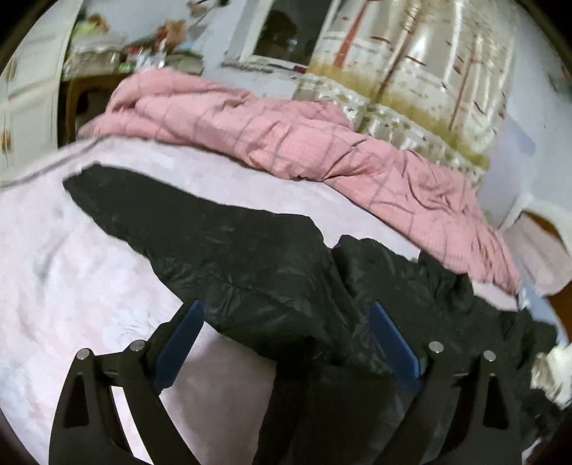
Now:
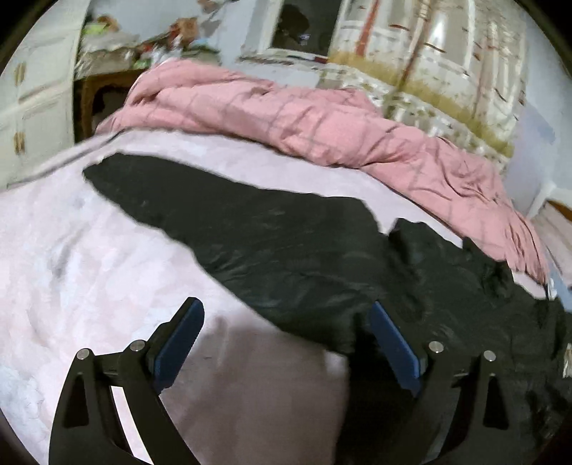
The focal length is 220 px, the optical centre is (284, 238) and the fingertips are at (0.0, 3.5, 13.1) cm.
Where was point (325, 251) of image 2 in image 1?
[263, 267]
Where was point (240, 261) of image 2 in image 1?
[189, 273]
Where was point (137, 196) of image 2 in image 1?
[109, 209]
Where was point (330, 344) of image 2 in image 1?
[260, 349]
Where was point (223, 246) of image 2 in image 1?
[176, 260]
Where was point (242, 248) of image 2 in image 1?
[192, 262]
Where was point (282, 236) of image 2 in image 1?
[228, 251]
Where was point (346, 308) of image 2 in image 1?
[272, 319]
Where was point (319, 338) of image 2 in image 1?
[250, 344]
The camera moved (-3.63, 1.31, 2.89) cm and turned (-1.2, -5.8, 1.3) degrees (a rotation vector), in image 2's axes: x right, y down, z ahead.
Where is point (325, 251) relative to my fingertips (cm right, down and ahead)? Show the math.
Match in image 1: (263, 267)
Lens distortion: small
Without the rotation = (263, 267) rotated by (1.2, 5.8, -1.3) degrees = (286, 262)
Parallax in x = 286 - 325 = -39 px
Pixels from centre = 286 - 284 = 2 px
Depth = (focal length * move right - pixels from centre * move ahead) / parallax = (220 * (-3.63) - 2 * 2.89) / (-39) = (-798.6 - 5.78) / (-39) = -804.38 / (-39) = 20.6 cm
Right of the camera = (x - centre x) * depth / focal length = (325 - 284) * 20.6 / 220 = 3.8 cm
Down from the camera = (y - centre y) * depth / focal length = (251 - 238) * 20.6 / 220 = 1.2 cm
Offset = (right, down, depth) - fingertips = (3.8, 1.2, 20.6) - (0.0, 3.5, 13.1) = (3.8, -2.3, 7.5) cm
Between the fingers? no
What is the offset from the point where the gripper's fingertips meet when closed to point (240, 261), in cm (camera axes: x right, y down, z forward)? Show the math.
Match in image 1: (189, 273)
Lens distortion: too large to triangulate
Depth ~ 19.2 cm
Right of the camera = (x - centre x) * depth / focal length = (240 - 284) * 19.2 / 220 = -3.8 cm
Down from the camera = (y - centre y) * depth / focal length = (261 - 238) * 19.2 / 220 = 2.0 cm
Offset = (right, down, depth) - fingertips = (-3.8, 2.0, 19.2) - (0.0, 3.5, 13.1) = (-3.8, -1.5, 6.1) cm
Between the fingers? no
